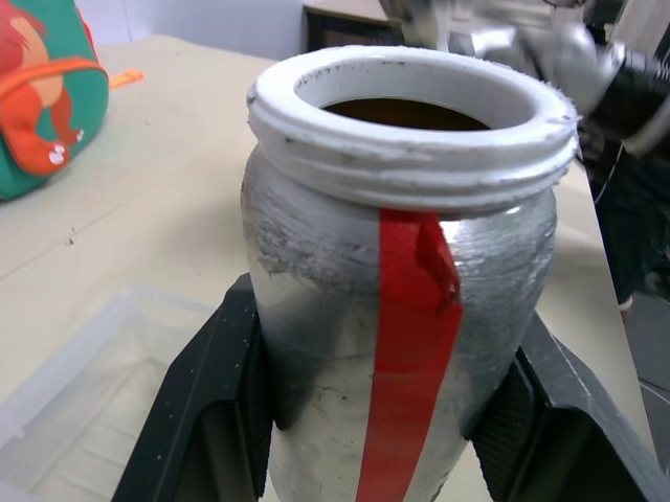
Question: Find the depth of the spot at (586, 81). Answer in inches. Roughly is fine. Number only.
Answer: 11

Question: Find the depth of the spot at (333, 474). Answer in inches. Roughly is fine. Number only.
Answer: 3

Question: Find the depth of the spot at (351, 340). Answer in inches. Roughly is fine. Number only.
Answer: 2

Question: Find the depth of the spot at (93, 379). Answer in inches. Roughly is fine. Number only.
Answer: 8

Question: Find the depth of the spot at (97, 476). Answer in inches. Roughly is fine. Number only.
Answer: 7

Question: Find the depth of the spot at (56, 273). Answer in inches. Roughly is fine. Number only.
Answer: 11

